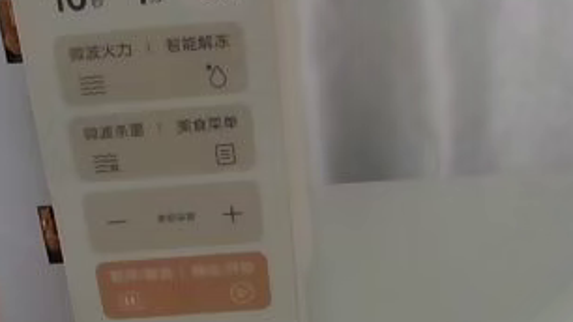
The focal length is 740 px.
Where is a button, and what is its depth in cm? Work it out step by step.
Pixel: (188, 214)
Endpoints: (87, 223), (259, 210)
Span in pixels = sqrt((259 - 87)^2 + (223 - 210)^2) = 172 px
Actual span ≈ 5.7 cm
Distance = focal length * actual span / span in pixels = 740 * 5.7 / 172 = 24.5 cm
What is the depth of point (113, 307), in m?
0.256
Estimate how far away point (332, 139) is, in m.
0.606
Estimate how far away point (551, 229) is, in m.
0.436
